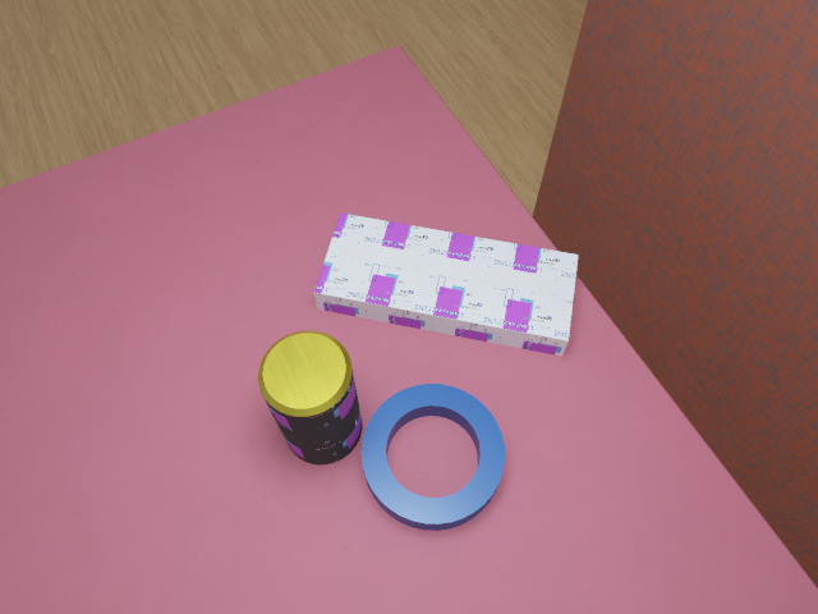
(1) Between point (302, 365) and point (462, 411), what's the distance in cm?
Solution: 15.4
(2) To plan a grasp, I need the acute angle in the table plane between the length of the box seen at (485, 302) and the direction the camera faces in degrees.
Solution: 77
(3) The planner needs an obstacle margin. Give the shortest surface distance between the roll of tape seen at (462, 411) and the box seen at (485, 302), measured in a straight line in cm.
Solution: 6.0
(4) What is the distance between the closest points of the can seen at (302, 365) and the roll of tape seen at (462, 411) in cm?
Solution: 0.5
